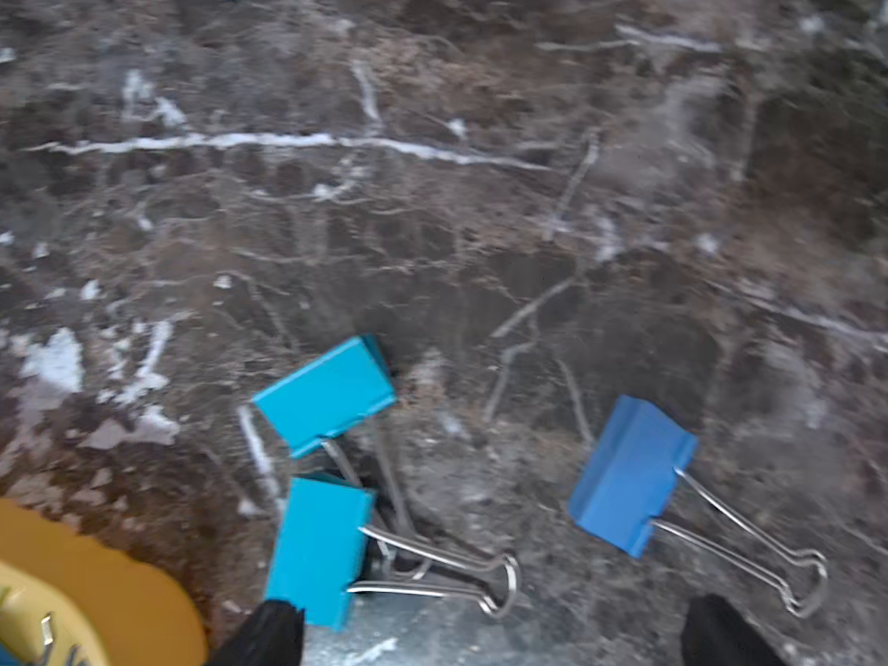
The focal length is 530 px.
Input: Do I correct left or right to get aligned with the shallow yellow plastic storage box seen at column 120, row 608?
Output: left
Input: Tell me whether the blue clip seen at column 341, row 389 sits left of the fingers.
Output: yes
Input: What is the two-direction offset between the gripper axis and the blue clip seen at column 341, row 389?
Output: left: 61 millimetres, down: 32 millimetres
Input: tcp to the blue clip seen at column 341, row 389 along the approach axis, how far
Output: 125 millimetres
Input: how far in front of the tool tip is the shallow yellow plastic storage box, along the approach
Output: 64 millimetres
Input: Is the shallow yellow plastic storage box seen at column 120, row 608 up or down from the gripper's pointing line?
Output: down
